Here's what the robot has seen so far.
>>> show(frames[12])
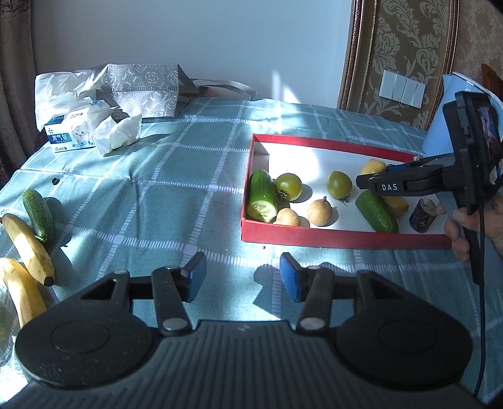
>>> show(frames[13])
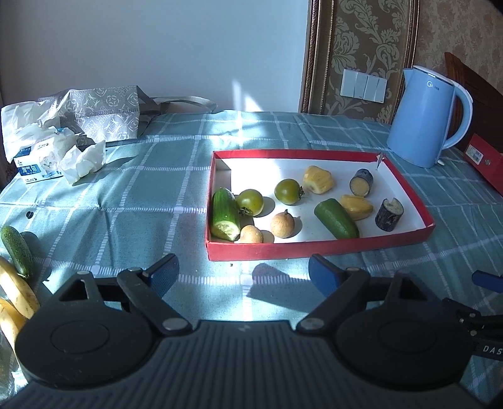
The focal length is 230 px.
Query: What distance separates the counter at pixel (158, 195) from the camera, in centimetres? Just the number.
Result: 32.9
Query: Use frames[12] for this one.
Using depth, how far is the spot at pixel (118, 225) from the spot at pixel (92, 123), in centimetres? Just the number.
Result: 24.9
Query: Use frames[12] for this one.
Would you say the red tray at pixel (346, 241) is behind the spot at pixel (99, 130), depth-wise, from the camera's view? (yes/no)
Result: no
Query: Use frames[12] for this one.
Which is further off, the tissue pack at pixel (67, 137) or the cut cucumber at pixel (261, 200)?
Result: tissue pack
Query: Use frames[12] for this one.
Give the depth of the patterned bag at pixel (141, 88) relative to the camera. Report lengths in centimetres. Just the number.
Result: 44.0
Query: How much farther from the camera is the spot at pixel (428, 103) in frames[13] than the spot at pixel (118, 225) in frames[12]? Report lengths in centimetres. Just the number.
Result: 11.9
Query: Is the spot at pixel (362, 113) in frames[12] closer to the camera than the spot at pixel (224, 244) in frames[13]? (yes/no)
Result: no
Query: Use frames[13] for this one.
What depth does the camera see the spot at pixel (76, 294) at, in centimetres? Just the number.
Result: 7.5
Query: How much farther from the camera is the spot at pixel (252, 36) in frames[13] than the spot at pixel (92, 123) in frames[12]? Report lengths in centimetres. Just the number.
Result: 22.0
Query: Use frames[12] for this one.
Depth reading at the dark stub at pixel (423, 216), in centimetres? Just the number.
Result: 23.9
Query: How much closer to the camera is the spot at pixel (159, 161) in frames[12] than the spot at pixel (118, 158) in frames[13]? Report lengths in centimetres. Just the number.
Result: 5.7
